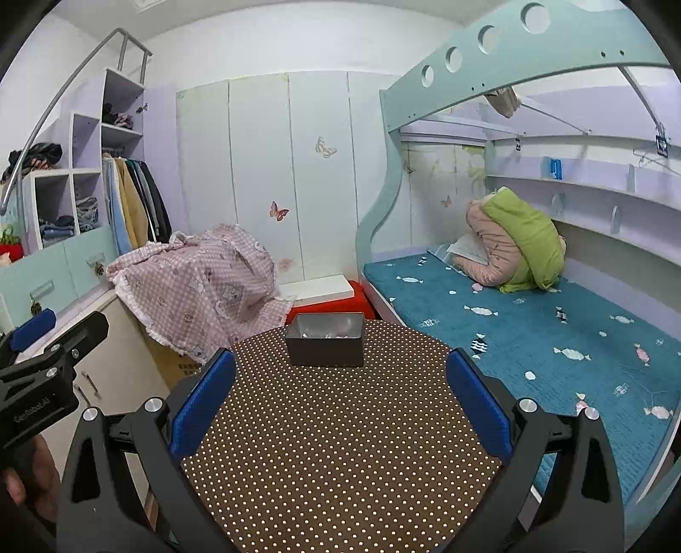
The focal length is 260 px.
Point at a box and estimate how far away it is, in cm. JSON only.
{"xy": [325, 345], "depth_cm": 46.1}
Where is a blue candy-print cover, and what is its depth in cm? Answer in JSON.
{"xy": [532, 332], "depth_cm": 87.2}
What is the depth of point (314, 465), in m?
0.280
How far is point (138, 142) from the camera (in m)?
1.159
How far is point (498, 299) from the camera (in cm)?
118.7
